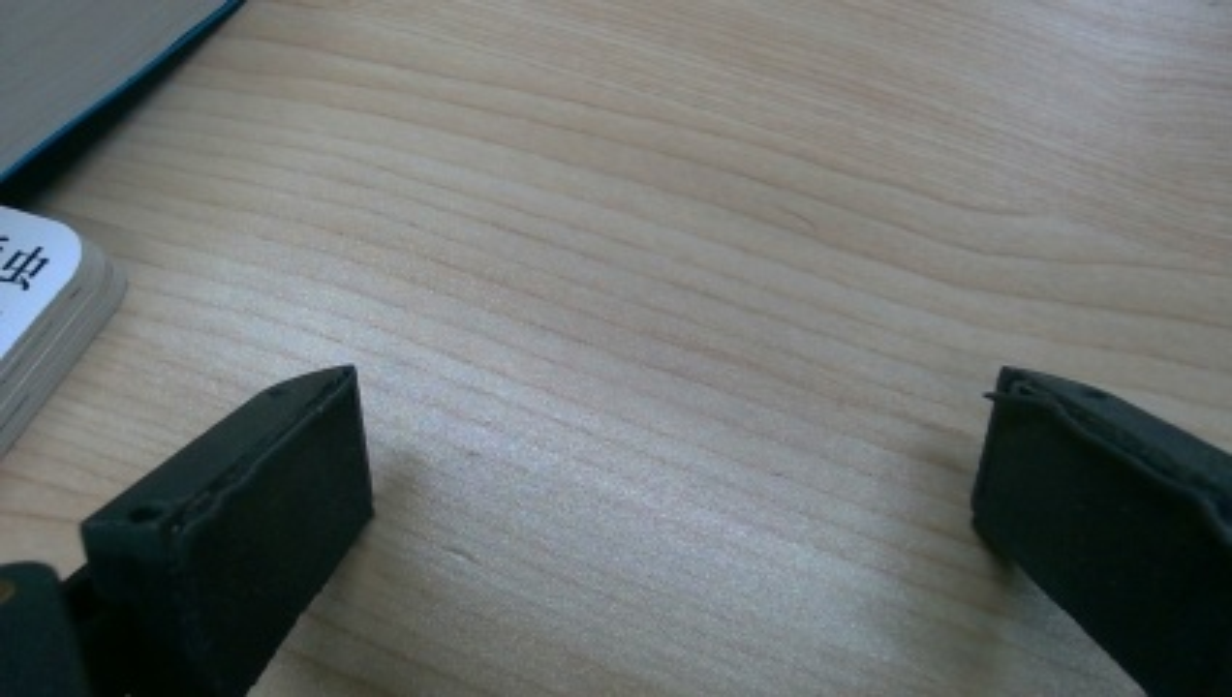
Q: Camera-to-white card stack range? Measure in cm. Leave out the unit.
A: 10.1
